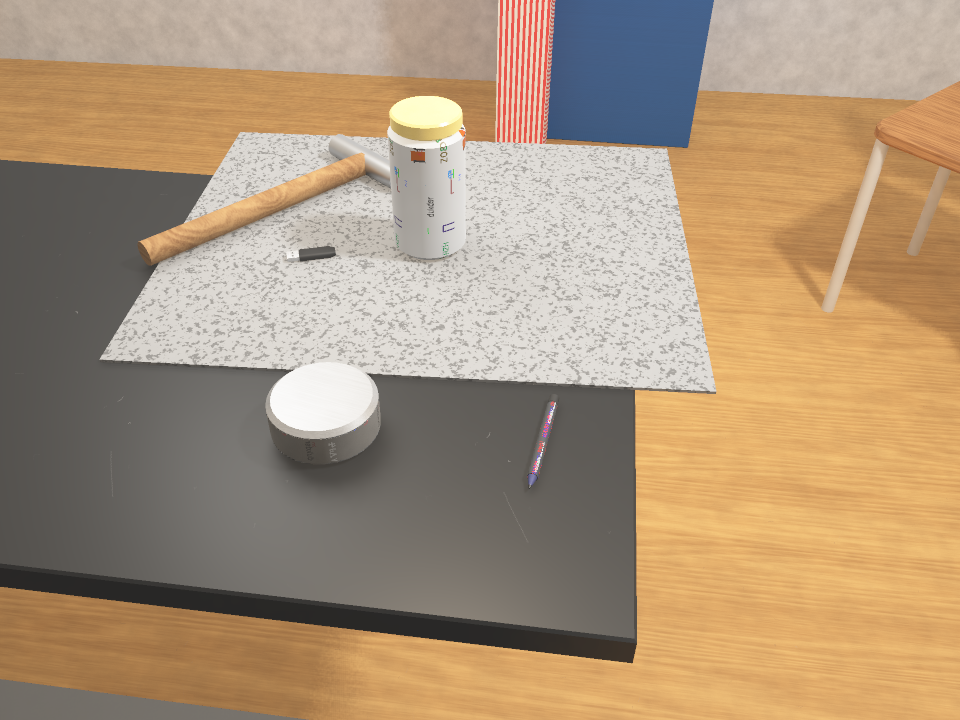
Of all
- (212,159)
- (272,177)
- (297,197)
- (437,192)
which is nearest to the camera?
(437,192)

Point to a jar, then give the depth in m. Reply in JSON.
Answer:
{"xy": [428, 176], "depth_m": 0.793}

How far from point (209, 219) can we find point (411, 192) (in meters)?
0.214

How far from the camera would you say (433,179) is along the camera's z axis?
79.5cm

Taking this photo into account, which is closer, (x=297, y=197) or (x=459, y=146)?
(x=459, y=146)

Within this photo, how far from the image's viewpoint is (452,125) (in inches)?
30.53

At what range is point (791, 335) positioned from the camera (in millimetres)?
1981

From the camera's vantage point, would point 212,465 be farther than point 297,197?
No

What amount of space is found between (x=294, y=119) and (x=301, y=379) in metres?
2.321

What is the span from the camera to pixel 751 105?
114.89 inches

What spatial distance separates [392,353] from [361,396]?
0.096m

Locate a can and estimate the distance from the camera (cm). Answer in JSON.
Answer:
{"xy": [323, 413], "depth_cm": 64.6}

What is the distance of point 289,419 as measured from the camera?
641mm

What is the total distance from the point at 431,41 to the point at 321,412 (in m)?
2.598

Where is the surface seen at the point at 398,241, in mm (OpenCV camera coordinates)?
(-80, -116, 857)

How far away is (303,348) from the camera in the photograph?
753mm

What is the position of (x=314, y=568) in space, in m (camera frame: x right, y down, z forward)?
(-0.110, 0.139, 0.583)

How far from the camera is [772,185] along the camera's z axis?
2506 millimetres

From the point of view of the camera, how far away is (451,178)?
80.3 cm
